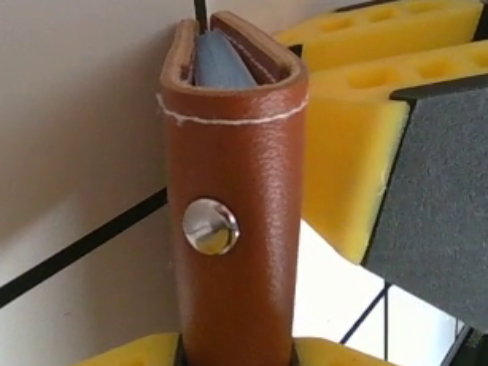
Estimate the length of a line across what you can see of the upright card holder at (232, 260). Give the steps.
True span ≈ 1.5 cm
Edges: (175, 263), (296, 263)
Apparent span = 296 - 175 = 121 px
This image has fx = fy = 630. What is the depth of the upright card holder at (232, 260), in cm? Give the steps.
Depth = focal length * true span / apparent span = 630 * 1.5 / 121 = 7.8 cm
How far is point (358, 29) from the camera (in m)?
0.155
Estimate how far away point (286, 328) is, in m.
0.080
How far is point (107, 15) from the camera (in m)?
0.122
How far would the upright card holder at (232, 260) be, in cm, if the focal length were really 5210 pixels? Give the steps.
Depth = focal length * true span / apparent span = 5210 * 1.5 / 121 = 64.6 cm
